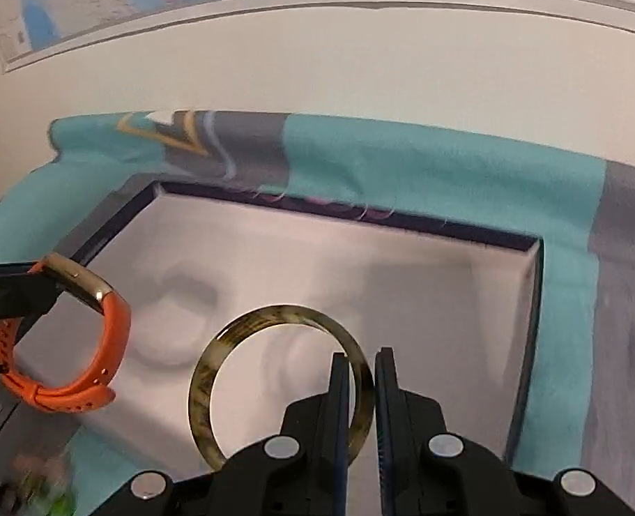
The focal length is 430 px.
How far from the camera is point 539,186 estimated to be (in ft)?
0.877

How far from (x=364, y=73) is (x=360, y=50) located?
0.019 m

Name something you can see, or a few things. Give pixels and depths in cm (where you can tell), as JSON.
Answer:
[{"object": "watch", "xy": [76, 384], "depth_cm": 13.4}, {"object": "box", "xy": [425, 280], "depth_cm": 24.6}, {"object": "tortoiseshell bangle", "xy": [244, 328]}]

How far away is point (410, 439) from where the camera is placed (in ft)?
0.269

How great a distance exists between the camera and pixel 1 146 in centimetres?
76.9

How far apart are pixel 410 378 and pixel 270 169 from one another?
24.5cm

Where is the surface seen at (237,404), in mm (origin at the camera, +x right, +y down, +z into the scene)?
(-42, 74, 207)

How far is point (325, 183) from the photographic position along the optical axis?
35.9 centimetres

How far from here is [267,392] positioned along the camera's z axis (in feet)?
0.687

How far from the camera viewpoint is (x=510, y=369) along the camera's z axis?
19.2 cm

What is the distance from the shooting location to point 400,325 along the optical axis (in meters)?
0.226

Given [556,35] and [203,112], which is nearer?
[556,35]

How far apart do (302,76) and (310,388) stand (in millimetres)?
248

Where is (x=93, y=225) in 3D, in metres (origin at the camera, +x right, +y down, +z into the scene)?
(-0.210, -0.030, 0.358)

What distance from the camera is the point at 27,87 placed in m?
0.559

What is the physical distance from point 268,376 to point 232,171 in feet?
0.823

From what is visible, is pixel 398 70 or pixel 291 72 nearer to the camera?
pixel 398 70

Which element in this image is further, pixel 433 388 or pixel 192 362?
pixel 192 362
